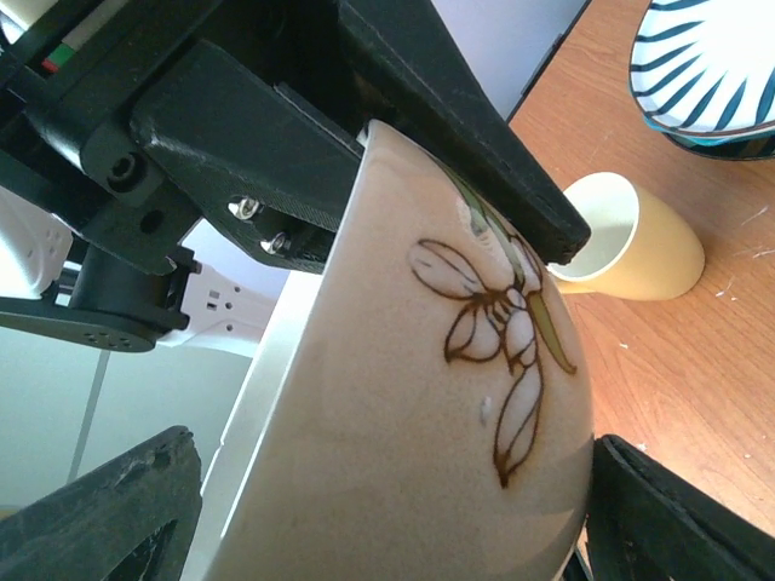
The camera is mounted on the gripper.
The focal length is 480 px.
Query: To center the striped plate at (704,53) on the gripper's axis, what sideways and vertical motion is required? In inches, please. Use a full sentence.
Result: Move the gripper 8.8 in to the right and 2.6 in up.
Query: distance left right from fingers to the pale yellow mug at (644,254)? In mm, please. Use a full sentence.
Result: To line the gripper up with the pale yellow mug at (644,254), it needs to move 165 mm to the right.
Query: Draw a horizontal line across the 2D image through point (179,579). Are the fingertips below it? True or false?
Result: False.
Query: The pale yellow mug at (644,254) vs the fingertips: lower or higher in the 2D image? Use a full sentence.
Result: The pale yellow mug at (644,254) is higher in the 2D image.
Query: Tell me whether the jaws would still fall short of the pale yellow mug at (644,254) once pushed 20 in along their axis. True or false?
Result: false
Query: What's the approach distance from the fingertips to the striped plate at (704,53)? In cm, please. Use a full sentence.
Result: To be level with the striped plate at (704,53), the gripper must still advance 31.2 cm.
